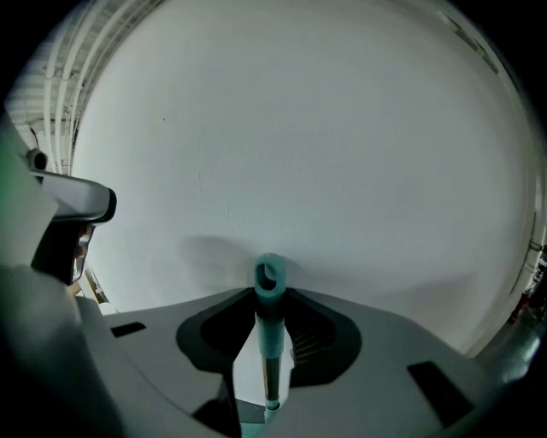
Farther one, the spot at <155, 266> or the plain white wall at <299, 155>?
the spot at <155, 266>

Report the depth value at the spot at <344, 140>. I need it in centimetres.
around 7.2 cm

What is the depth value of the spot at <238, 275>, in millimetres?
around 101 mm

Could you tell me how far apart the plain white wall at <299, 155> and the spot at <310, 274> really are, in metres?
around 0.084 m

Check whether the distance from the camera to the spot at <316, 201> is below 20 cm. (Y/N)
Y

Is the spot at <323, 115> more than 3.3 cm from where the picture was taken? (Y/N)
Y

